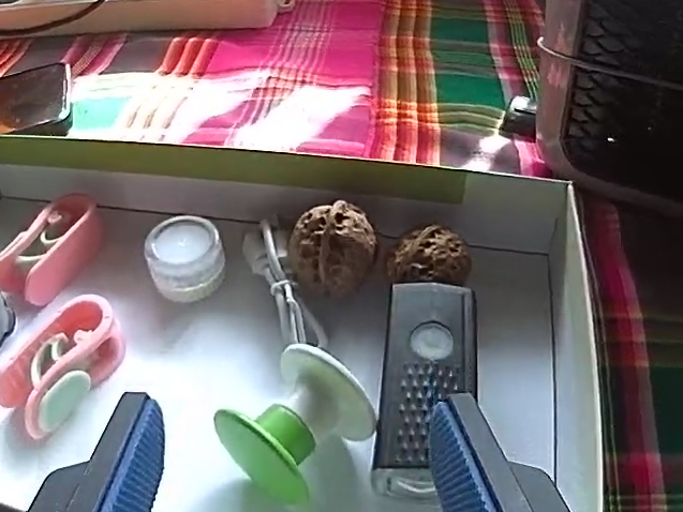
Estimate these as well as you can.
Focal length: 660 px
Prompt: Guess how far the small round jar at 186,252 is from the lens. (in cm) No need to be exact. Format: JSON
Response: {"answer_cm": 22}

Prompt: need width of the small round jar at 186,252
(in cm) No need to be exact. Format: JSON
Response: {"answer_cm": 3}

